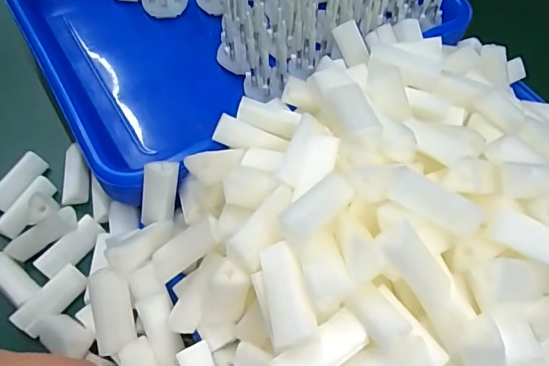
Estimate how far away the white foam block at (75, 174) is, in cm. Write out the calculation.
Edge pixels: (76, 143), (71, 206)
Physical span: about 4.7 cm
Span in the image = sqrt((76 - 71)^2 + (206 - 143)^2) = 63 px
Focal length: about 460 px
Distance from the camera = focal length * physical span / span in the image = 460 * 4.7 / 63 = 34.3 cm
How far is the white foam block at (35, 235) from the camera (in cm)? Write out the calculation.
Edge pixels: (10, 257), (74, 210)
Physical span: about 5.3 cm
Span in the image = sqrt((74 - 10)^2 + (257 - 210)^2) = 79 px
Distance from the camera = focal length * physical span / span in the image = 460 * 5.3 / 79 = 30.9 cm
